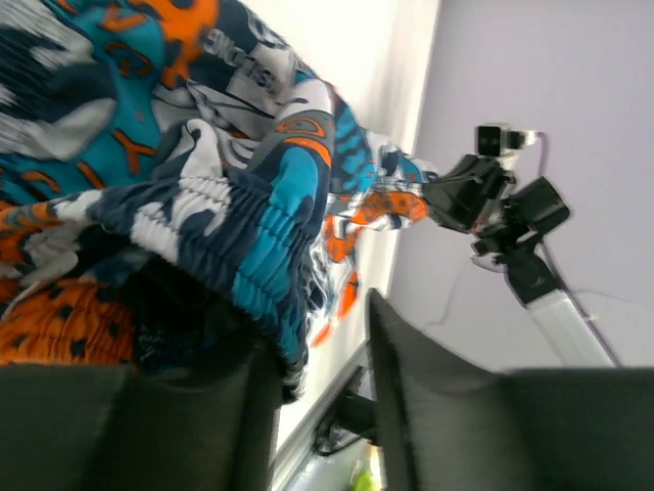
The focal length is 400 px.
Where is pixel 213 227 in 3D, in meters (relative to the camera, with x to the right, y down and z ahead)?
(-0.030, -0.005, 0.101)

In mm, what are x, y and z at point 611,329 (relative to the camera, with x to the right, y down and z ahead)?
(556, 160, 781)

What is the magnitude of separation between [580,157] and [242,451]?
0.852m

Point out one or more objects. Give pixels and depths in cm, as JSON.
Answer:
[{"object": "gathered waistband", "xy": [255, 225], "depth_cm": 10.7}]

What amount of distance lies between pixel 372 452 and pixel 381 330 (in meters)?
1.045

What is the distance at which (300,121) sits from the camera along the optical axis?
16.4 centimetres

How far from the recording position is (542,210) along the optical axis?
52.1 centimetres

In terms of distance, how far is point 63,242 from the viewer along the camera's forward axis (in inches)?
4.78

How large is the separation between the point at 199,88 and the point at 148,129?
0.143 ft

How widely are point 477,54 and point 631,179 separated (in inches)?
14.43

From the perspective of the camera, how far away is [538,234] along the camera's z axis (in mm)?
536

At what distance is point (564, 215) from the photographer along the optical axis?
525 mm

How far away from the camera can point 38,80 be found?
133 mm

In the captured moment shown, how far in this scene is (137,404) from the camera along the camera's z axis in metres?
0.043

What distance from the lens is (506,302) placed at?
85.2 cm

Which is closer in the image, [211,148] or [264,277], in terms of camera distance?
[264,277]

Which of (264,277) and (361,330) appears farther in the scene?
(361,330)
